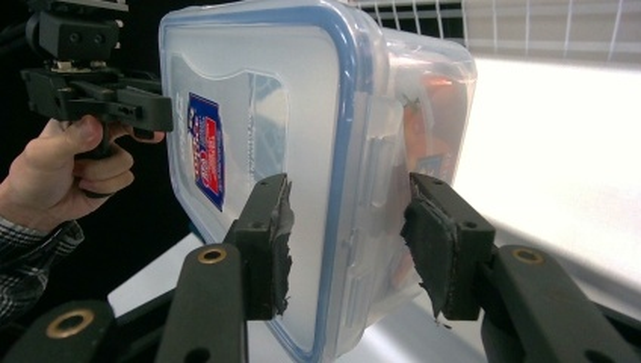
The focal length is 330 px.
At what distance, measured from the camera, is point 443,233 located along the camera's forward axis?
7.5 cm

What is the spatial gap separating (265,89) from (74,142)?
21.7 cm

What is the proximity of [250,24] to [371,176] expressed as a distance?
74 mm

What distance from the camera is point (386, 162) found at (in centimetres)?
9.3

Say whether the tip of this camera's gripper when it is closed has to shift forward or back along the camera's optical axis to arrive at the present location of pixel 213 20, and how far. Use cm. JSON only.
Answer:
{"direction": "forward", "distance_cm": 4.8}

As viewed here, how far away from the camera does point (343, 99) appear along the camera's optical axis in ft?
0.269

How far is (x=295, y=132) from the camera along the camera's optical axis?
10.3 centimetres

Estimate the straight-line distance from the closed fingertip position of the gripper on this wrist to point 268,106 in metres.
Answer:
0.045

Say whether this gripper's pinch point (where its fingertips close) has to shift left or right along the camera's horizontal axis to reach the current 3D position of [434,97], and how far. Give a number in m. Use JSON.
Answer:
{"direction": "right", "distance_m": 0.030}

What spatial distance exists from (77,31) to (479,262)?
0.314 m

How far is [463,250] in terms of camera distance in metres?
0.071

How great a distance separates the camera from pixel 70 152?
261mm

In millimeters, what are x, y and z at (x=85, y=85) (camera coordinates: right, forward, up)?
(-171, 237, 70)

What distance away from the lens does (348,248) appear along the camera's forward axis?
0.095 m

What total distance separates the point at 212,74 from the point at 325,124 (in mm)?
112

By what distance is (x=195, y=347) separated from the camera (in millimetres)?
45

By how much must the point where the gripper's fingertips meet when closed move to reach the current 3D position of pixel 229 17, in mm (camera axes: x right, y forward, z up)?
(-48, 28, 77)

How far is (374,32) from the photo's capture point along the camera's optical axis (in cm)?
8.2

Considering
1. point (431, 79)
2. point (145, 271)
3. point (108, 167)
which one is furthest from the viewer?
point (145, 271)

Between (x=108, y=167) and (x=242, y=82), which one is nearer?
(x=242, y=82)

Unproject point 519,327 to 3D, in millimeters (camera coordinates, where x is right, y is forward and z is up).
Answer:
(34, 55, -25)

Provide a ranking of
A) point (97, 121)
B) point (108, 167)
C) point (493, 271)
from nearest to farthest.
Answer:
1. point (493, 271)
2. point (97, 121)
3. point (108, 167)

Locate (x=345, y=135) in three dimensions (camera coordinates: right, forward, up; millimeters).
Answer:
(6, 84, 12)

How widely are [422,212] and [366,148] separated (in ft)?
0.073

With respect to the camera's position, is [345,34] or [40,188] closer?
[345,34]

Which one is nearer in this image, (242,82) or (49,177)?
(242,82)

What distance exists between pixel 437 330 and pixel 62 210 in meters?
0.382
